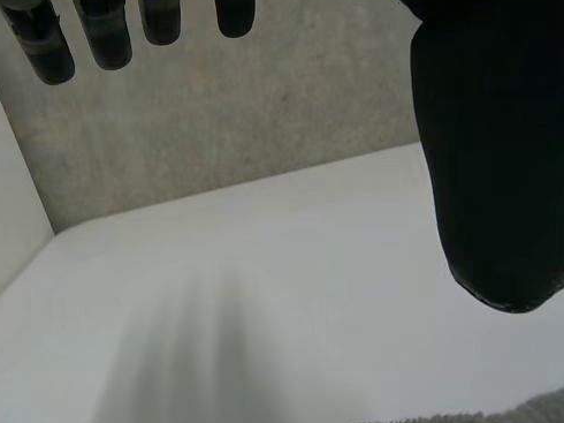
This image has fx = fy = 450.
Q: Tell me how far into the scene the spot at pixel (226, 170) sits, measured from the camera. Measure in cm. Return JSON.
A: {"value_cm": 62.6}
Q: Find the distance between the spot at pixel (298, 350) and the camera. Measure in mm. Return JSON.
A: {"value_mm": 261}
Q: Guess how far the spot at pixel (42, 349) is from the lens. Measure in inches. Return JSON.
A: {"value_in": 12.6}
